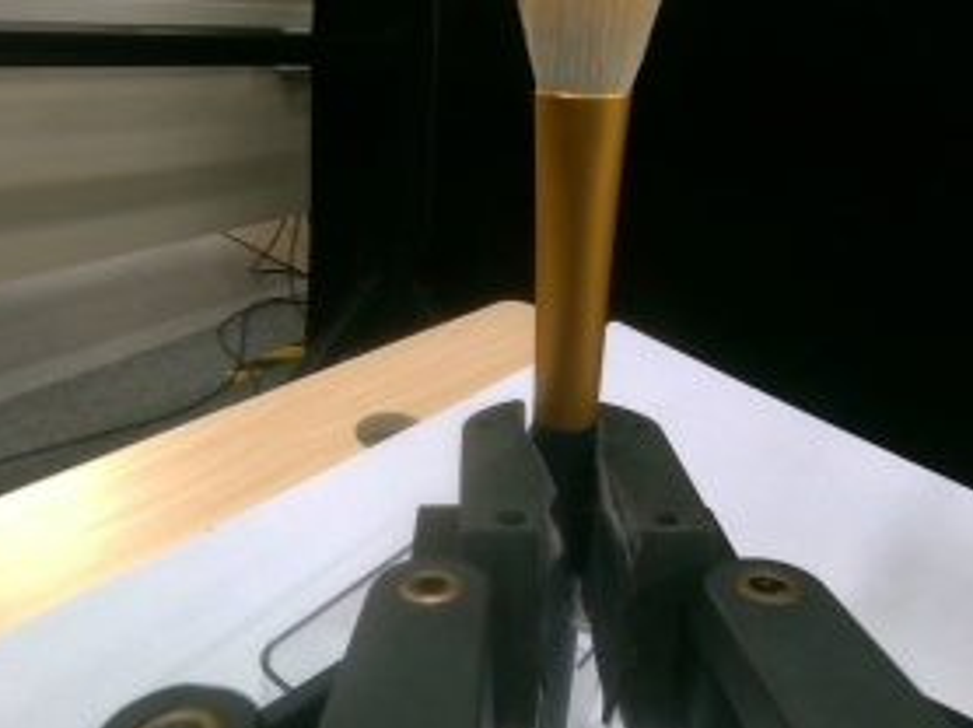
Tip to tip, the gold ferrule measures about 1.5 inches.
